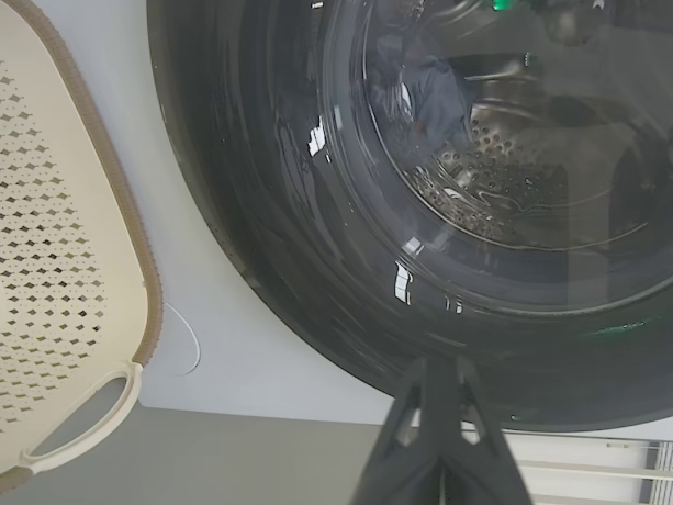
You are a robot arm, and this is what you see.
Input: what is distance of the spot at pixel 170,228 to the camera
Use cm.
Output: Approx. 47.5 cm.
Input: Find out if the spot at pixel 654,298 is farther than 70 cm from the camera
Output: No.
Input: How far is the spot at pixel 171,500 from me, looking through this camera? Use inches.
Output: Approx. 26.1 in.
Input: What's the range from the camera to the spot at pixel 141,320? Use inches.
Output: Approx. 19.1 in.
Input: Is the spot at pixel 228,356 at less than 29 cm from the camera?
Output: No.
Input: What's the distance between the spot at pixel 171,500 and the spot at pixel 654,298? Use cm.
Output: Approx. 58.0 cm.
